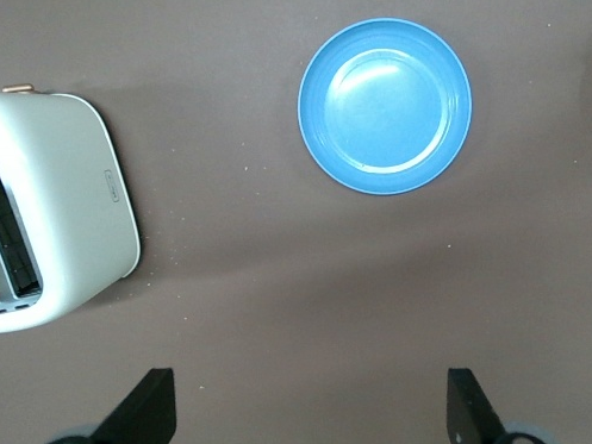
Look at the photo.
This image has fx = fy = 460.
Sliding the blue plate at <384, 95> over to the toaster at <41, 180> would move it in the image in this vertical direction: down.
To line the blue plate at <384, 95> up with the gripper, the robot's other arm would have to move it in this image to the left.
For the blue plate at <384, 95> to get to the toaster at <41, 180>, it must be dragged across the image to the left.
